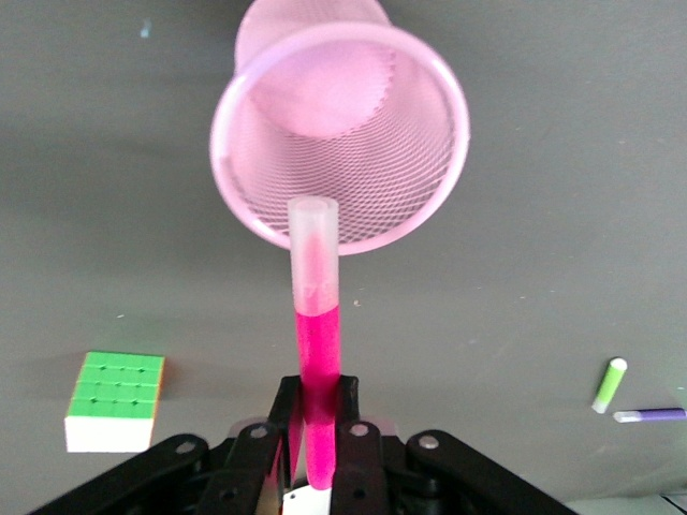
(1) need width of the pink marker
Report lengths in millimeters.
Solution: 14 mm.
